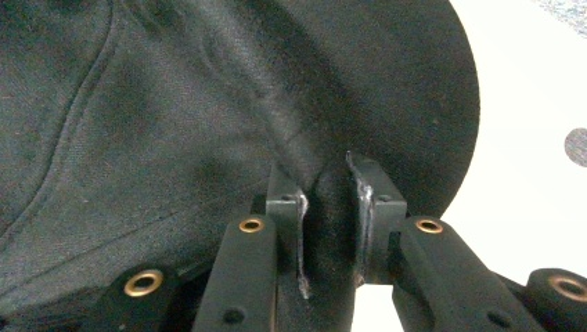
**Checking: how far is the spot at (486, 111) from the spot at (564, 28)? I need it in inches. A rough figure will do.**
~5 inches

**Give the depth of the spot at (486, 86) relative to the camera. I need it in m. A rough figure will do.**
~0.36 metres

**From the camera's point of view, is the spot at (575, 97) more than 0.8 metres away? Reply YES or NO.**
NO

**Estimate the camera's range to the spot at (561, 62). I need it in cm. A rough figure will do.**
~35 centimetres

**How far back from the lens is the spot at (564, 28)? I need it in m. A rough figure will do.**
~0.35 metres

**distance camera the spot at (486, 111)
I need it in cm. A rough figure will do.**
~36 centimetres

